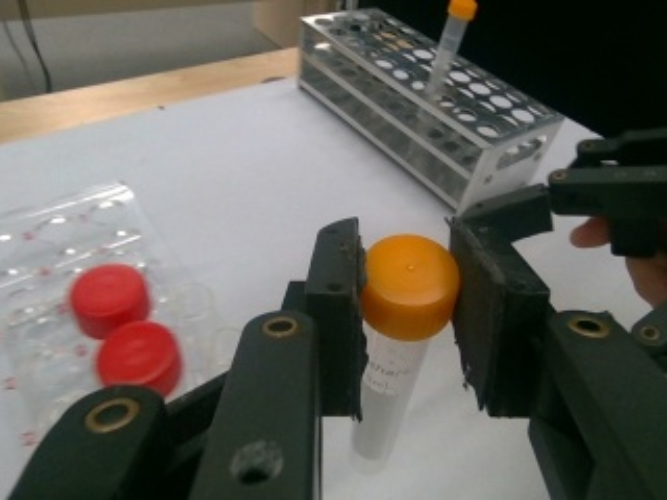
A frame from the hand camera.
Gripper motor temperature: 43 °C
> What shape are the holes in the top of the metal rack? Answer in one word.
Round
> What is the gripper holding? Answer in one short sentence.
The gripper is holding a clear tube by its orange cap.
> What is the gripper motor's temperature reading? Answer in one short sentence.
The gripper motor temperature reads 43 °C.
> Along the viewing direction, how far away is the metal tube rack at (438, 103)?
Maybe 0.352 m.
> Tell me if the surface at (472, 280) is beyond 0.06 m from the camera. Return a boolean.
true
> Is it more than 0.16 m from the camera to the surface at (161, 382)? Return a boolean.
false
> Determine whether the surface at (342, 301) or the surface at (524, 211) is closer to the camera.
The surface at (342, 301) is nearer.
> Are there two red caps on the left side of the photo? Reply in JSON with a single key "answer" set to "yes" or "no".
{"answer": "yes"}
